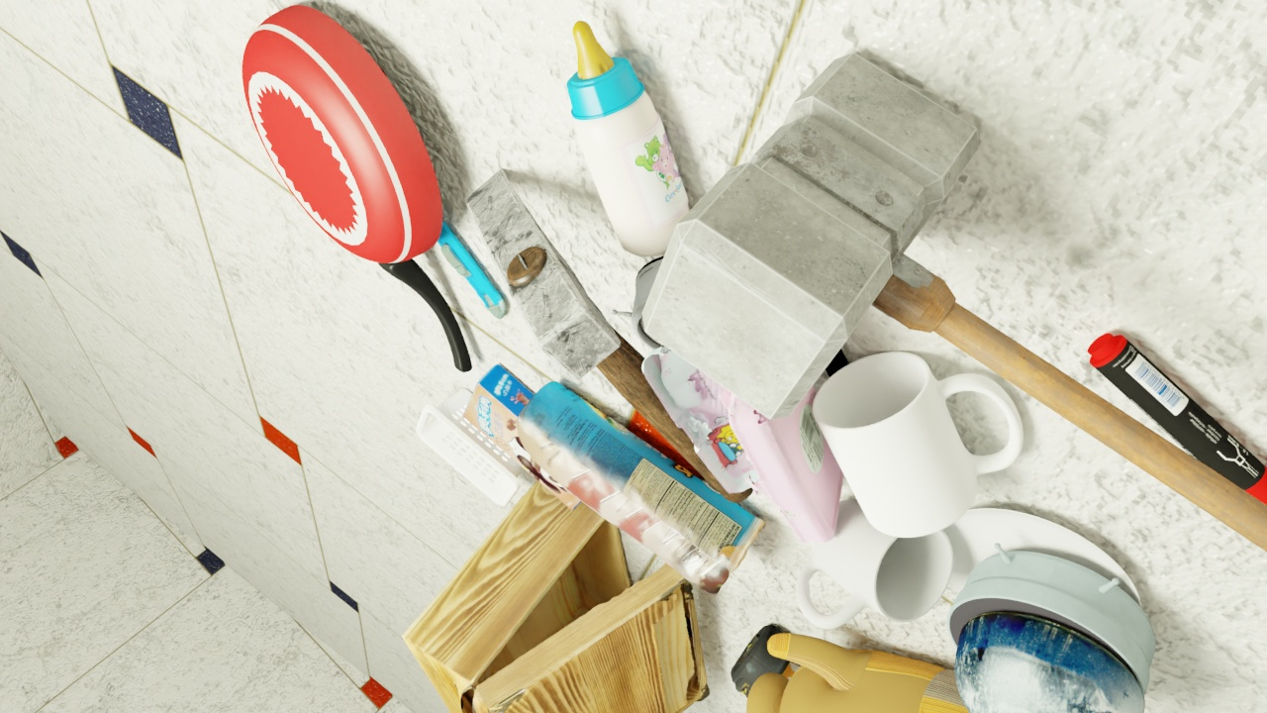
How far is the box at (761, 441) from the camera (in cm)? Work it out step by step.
Edges: (645, 358), (841, 486)
Actual span ~ 15.5 cm
Apparent span = sqrt((841 - 645)**2 + (486 - 358)**2) = 234 px
Focal length ~ 910 px
Distance = focal length * actual span / apparent span = 910 * 15.5 / 234 = 60.3 cm
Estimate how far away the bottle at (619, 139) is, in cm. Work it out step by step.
Edges: (581, 20), (662, 254)
Actual span ~ 14.9 cm
Apparent span = sqrt((662 - 581)**2 + (254 - 20)**2) = 248 px
Distance = focal length * actual span / apparent span = 910 * 14.9 / 248 = 54.7 cm
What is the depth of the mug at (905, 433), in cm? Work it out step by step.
Edges: (871, 355), (954, 523)
Actual span ~ 11.6 cm
Apparent span = sqrt((954 - 871)**2 + (523 - 355)**2) = 187 px
Distance = focal length * actual span / apparent span = 910 * 11.6 / 187 = 56.4 cm
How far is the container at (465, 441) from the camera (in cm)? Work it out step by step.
Edges: (437, 405), (503, 507)
Actual span ~ 12.9 cm
Apparent span = sqrt((503 - 437)**2 + (507 - 405)**2) = 121 px
Distance = focal length * actual span / apparent span = 910 * 12.9 / 121 = 97.0 cm
